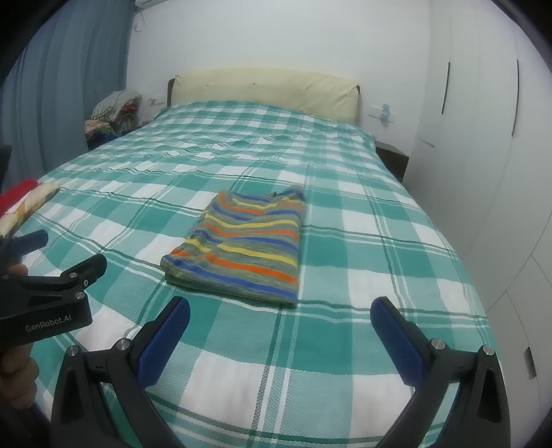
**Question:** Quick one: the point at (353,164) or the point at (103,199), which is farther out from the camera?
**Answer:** point at (353,164)

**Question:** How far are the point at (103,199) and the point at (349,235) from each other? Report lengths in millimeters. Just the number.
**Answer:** 603

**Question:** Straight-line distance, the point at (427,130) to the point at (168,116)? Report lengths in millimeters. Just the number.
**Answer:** 2125

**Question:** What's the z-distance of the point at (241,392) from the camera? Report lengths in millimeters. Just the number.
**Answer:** 163

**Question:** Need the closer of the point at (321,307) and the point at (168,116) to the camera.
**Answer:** point at (321,307)

